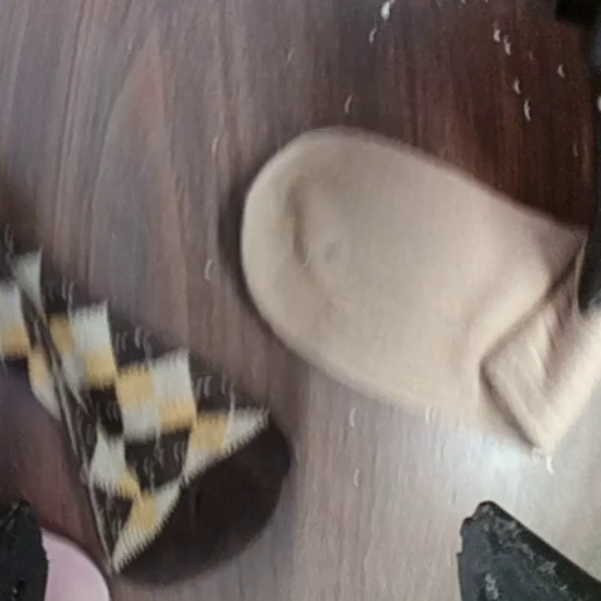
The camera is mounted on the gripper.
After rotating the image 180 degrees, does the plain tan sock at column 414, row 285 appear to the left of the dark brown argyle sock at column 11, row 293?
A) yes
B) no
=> A
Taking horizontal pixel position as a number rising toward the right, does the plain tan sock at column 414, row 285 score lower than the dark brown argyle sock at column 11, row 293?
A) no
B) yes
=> A
